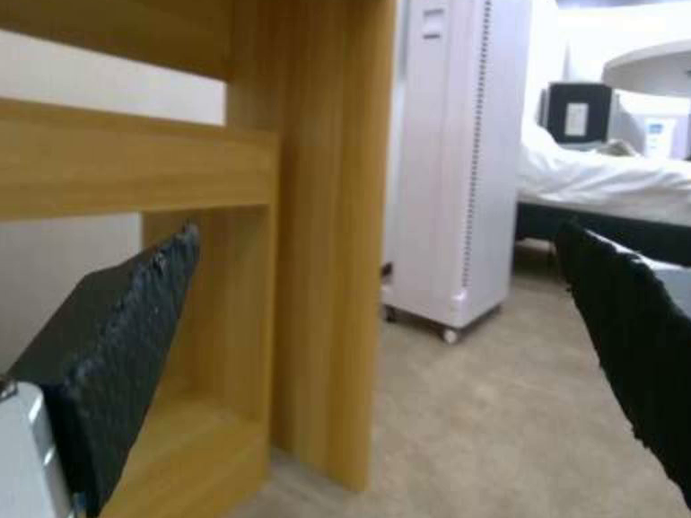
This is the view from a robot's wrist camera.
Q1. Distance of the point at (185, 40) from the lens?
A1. Estimated at 78.2 cm.

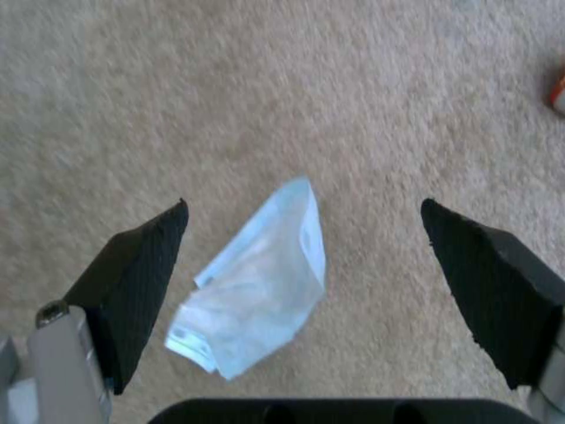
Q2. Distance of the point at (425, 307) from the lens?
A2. Estimated at 21.2 cm.

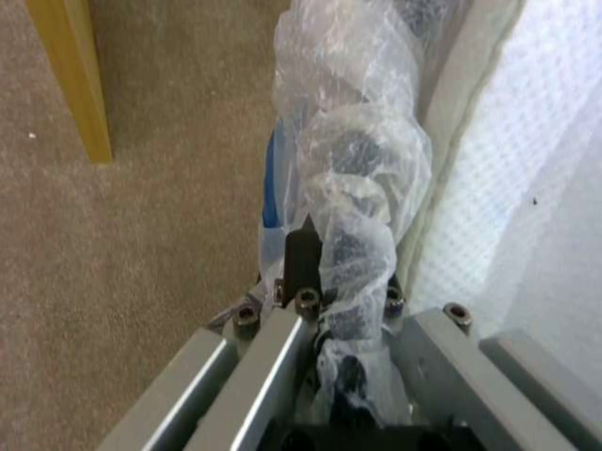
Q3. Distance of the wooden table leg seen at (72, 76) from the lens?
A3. Estimated at 26.7 cm.

